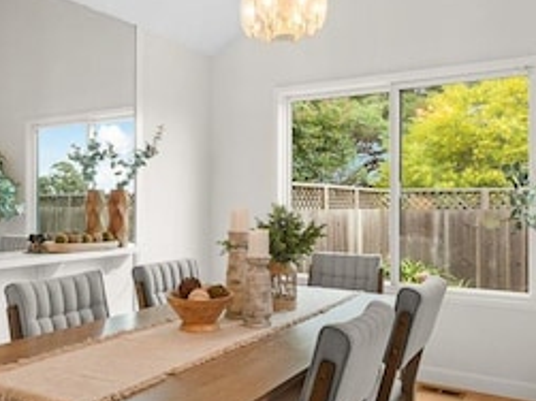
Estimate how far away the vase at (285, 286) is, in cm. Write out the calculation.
Opposite edges: (283, 261), (286, 311)
Real size ≈ 22.0 cm
Apparent size = sqrt((286 - 283)^2 + (311 - 261)^2) = 50 px
Focal length ≈ 580 px
Depth = focal length * real size / apparent size = 580 * 22.0 / 50 = 255.2 cm
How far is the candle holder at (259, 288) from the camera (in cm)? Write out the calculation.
Opposite edges: (257, 258), (257, 325)
Real size ≈ 24.7 cm
Apparent size = 325 - 258 = 67 px
Depth = focal length * real size / apparent size = 580 * 24.7 / 67 = 213.8 cm
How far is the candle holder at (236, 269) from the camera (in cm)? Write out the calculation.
Opposite edges: (234, 230), (234, 318)
Real size ≈ 34.2 cm
Apparent size = 318 - 230 = 88 px
Depth = focal length * real size / apparent size = 580 * 34.2 / 88 = 225.4 cm
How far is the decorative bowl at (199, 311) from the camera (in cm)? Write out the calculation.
Opposite edges: (168, 300), (230, 301)
Real size ≈ 21.7 cm
Apparent size = sqrt((230 - 168)^2 + (301 - 300)^2) = 62 px
Depth = focal length * real size / apparent size = 580 * 21.7 / 62 = 203.0 cm
